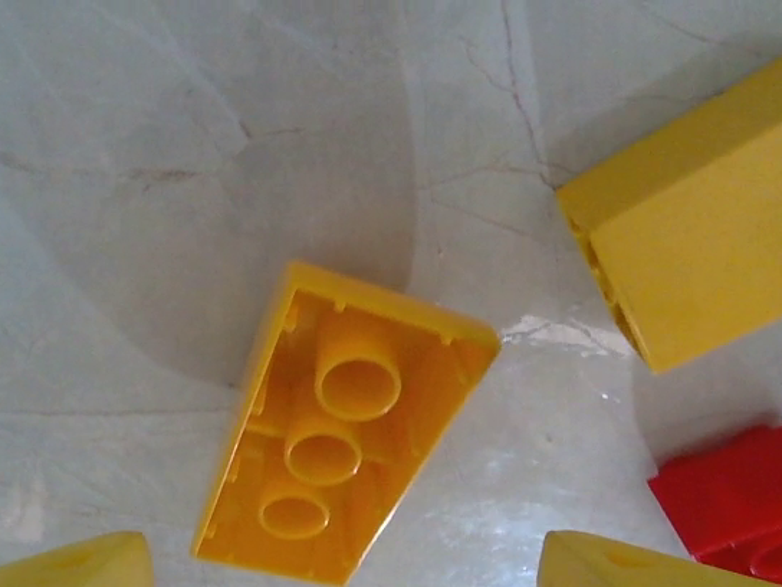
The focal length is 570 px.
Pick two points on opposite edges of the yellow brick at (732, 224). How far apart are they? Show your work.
Real size ≈ 3.4 cm
Edge pixels: (681, 119), (777, 318)
Size in the image = √((777 - 681)² + (318 - 119)²) = 221 px
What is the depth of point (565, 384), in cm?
11.3
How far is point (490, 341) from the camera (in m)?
0.079
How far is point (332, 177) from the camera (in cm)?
8.8
